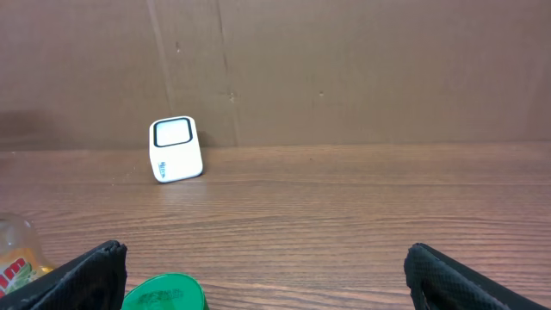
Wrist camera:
If your gaze crosses the photo side to side and lands on the green lid earlier than the bottle near x=23, y=263, which edge is it heading toward, left or right?

left

If a scanner read the photo column by column starting from the left, which would it reach first: the bottle near x=23, y=263 or the green lid?

the bottle

